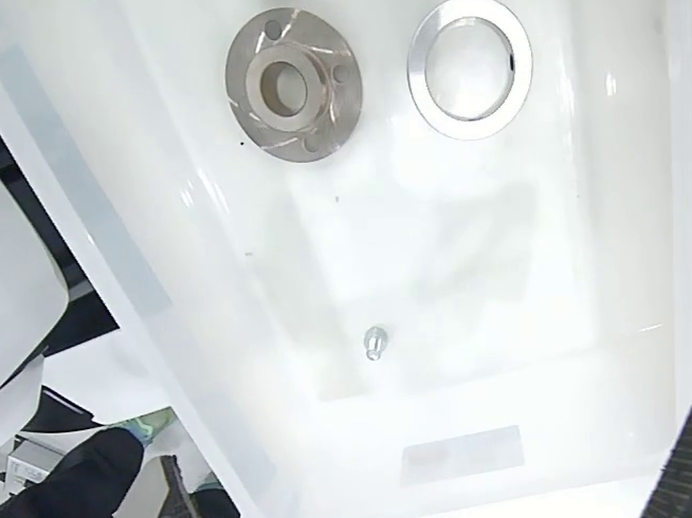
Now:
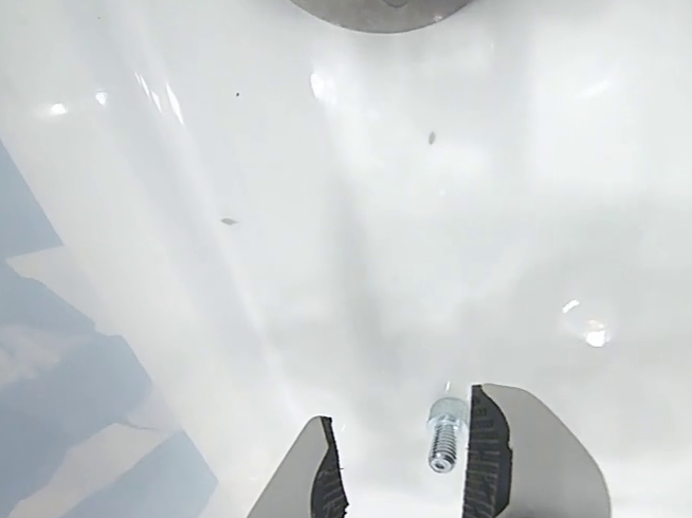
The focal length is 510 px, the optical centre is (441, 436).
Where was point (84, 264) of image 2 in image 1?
[172, 294]
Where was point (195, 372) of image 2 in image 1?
[234, 349]
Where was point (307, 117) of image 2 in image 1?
[283, 201]
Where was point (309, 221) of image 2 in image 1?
[289, 248]
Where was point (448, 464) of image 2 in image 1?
[376, 357]
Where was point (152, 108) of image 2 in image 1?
[211, 208]
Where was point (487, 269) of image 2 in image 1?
[377, 255]
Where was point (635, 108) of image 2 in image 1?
[418, 172]
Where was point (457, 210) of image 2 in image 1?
[356, 230]
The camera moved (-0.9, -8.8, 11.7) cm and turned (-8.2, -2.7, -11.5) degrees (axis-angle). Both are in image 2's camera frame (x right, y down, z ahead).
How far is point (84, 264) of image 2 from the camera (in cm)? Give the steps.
Same point in image 1: (172, 294)
Lens distortion: small
Corrected for the turn = (172, 294) rotated by (8.2, 2.7, 11.5) degrees = (229, 165)
Shift in x = 229 - 84 = 145 px
Pixels from centre = 229 - 441 = -212 px
Depth = (focal length * move right - pixels from centre * move ahead) / shift = (510 * (-0.9) - (-212) * 11.7) / 145 = (-459 - (-2480.4)) / 145 = 2021.4 / 145 = 13.9 cm
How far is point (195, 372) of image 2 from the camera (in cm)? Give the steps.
Same point in image 1: (234, 349)
Lens distortion: small
Corrected for the turn = (234, 349) rotated by (8.2, 2.7, 11.5) degrees = (283, 235)
Shift in y = 235 - 372 = -137 px
Pixels from centre = 235 - 436 = -201 px
Depth = (focal length * move down - pixels from centre * move ahead) / shift = (510 * (-8.8) - (-201) * 11.7) / (-137) = (-4488 - (-2351.7)) / (-137) = -2136.3 / (-137) = 15.6 cm
